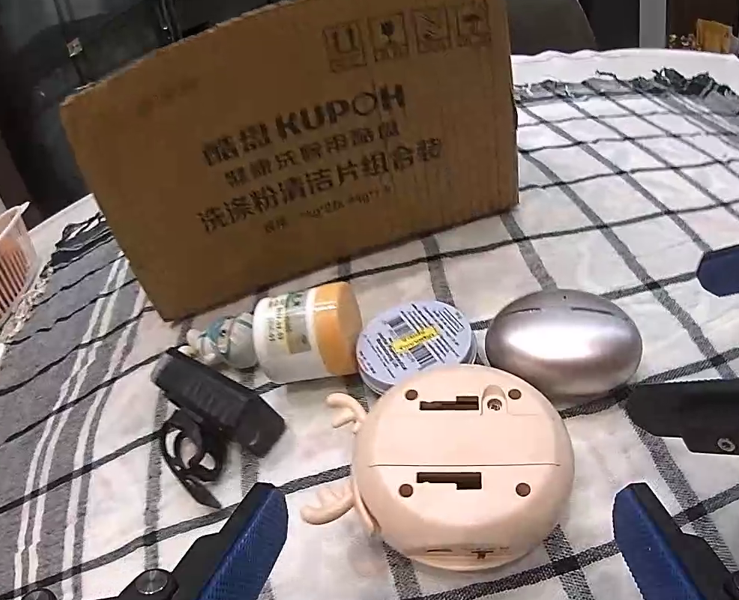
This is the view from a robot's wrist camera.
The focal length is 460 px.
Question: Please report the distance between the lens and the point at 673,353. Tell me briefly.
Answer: Estimated at 7 inches.

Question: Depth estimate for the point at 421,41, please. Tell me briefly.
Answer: About 8 inches from the camera.

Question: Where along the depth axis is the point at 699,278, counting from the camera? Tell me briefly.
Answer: About 6 inches.

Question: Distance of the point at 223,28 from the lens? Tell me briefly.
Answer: Looks like 7 inches.

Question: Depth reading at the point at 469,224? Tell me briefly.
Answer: Somewhere near 11 inches.

